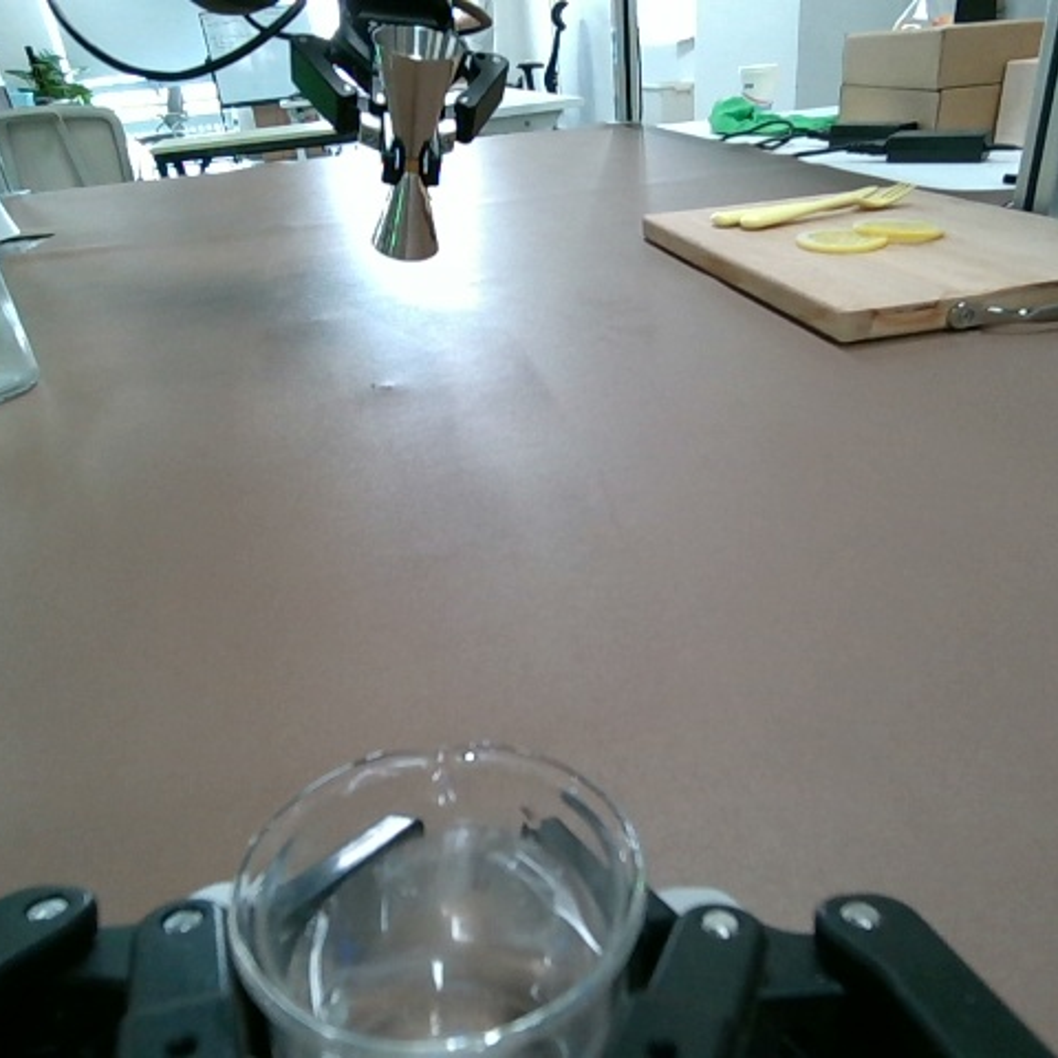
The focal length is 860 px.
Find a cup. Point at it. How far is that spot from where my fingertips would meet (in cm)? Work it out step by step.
Where the fingertips would meet: pixel (483, 843), depth ≈ 16.4 cm
Cup: pixel (441, 902), depth ≈ 13.7 cm
Ahead = object depth − fingertip depth = 13.7 − 16.4 = -2.7 cm
Right of the fingertips ≈ -0.5 cm
Down from the fingertips ≈ 0.0 cm
Total distance = √(ahead² + right² + down²) = √((-2.7)² + (-0.5)² + 0.0²) = 2.7 cm
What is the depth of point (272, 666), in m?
0.244
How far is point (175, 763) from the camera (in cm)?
21.3
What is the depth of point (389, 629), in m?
0.256
